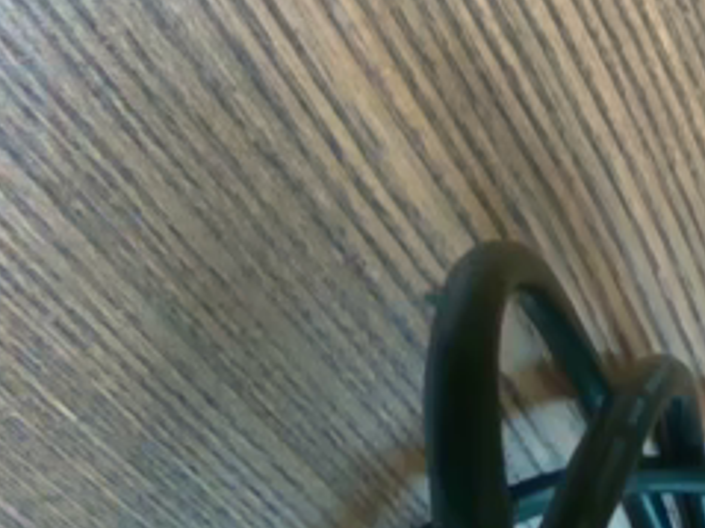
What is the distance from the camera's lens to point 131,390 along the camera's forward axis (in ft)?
0.43

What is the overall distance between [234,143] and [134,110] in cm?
1.2

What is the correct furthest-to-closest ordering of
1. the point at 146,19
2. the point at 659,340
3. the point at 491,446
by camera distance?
1. the point at 659,340
2. the point at 146,19
3. the point at 491,446

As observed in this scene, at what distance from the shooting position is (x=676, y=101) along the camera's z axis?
0.13 meters

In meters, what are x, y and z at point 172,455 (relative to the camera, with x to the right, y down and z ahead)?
(-0.024, 0.026, 0.134)

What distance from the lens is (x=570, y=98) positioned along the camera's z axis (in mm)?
125

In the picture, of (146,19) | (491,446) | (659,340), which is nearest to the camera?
(491,446)

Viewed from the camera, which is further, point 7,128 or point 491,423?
point 7,128

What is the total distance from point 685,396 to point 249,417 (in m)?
0.06

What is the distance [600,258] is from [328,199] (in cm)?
4.0

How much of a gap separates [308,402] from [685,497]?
64mm

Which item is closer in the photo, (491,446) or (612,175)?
(491,446)

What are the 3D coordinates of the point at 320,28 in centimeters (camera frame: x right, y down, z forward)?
(-0.3, -2.8, 11.7)

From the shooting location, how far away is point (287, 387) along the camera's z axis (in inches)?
5.24

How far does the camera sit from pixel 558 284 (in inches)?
5.18

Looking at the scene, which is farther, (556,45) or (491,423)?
(556,45)

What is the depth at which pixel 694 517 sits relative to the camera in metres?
0.15

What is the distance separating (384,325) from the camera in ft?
0.43

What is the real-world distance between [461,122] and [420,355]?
3.3cm

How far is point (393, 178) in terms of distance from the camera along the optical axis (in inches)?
4.93

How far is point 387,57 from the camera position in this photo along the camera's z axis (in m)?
0.12

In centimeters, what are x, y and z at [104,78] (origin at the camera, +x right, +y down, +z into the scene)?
(-2.7, -2.1, 11.6)
